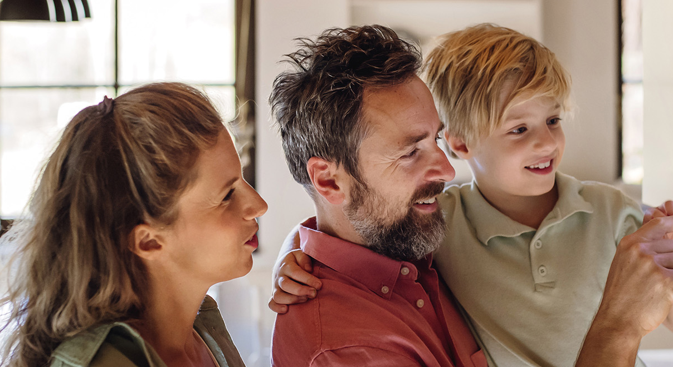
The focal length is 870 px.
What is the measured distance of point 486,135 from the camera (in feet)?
4.70

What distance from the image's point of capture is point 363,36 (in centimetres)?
128

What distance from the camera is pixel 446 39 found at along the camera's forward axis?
1527 mm

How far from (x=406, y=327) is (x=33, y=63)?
11.5 ft

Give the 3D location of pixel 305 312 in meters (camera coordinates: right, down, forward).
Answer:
(-0.04, 0.18, 1.20)

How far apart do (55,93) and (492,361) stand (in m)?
3.35

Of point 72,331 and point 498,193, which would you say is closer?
point 72,331

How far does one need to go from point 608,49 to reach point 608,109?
0.94 feet

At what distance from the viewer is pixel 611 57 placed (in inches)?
162

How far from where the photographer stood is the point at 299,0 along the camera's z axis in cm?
408

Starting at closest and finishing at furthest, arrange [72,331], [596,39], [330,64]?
[72,331] < [330,64] < [596,39]

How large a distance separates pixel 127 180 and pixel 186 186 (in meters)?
0.07

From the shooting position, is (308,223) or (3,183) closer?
(308,223)

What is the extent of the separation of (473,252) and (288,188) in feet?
8.88

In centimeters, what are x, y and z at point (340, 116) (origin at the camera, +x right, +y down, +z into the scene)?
(1, -10, 125)

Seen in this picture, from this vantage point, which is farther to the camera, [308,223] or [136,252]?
[308,223]

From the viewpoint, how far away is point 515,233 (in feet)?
4.66

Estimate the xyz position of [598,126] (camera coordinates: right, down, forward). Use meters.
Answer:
(1.25, -0.27, 4.12)

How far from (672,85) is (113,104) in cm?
130

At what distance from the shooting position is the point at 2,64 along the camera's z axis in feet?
13.9

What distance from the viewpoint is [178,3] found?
13.8 feet

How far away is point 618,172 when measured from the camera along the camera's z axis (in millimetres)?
4203

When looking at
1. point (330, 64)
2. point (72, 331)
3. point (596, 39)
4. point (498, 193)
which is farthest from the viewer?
point (596, 39)
